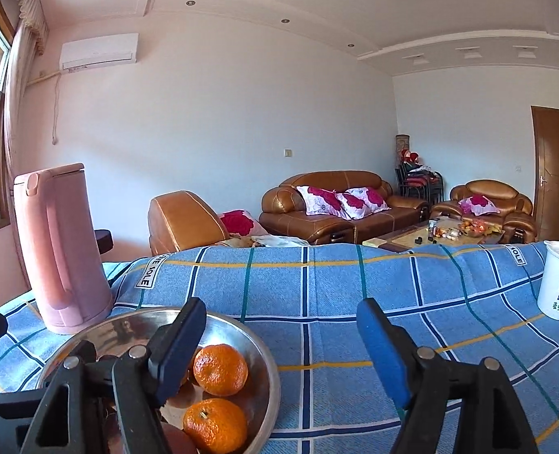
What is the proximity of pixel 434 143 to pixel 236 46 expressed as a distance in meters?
3.45

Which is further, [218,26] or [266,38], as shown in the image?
[266,38]

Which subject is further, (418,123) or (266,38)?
(418,123)

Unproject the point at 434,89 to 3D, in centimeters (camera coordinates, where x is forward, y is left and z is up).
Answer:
(327.2, -269.3, 242.5)

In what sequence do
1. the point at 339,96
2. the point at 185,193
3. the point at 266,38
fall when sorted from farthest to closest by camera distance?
1. the point at 339,96
2. the point at 266,38
3. the point at 185,193

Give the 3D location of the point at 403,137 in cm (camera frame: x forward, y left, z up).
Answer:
(401.3, -228.1, 167.7)

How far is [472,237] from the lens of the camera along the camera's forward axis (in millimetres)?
1475

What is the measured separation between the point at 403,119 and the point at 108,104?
15.071ft

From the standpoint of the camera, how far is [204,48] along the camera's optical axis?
83.14 inches

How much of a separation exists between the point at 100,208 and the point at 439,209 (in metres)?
3.96

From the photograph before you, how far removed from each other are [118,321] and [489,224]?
2.52m

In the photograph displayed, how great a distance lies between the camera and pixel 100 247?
4.870 ft

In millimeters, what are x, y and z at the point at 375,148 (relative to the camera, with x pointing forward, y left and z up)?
(3762, -1576, 1305)

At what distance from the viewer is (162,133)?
2092mm

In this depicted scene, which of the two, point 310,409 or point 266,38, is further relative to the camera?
point 266,38

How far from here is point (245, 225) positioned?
1974 millimetres

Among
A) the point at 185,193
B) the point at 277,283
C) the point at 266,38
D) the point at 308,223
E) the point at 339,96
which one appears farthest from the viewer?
the point at 339,96

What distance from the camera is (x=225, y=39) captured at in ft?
7.24

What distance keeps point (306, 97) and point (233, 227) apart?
207.8 centimetres

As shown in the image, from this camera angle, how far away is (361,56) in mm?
3293

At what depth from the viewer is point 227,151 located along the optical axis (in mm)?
2488

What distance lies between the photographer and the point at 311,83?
2935mm

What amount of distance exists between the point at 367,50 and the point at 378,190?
7.622ft
